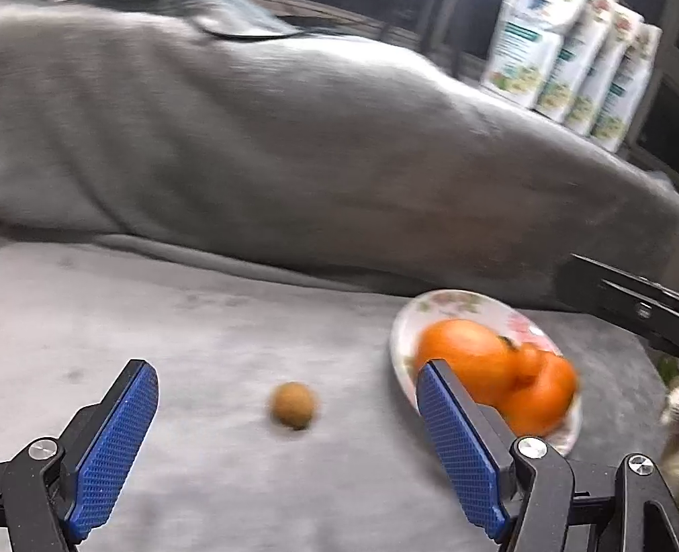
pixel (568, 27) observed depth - 442 millimeters.
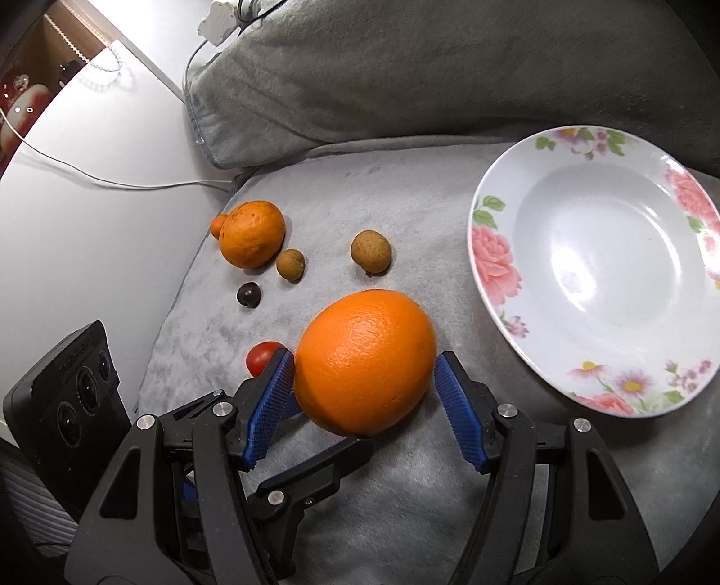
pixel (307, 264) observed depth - 234 millimeters.
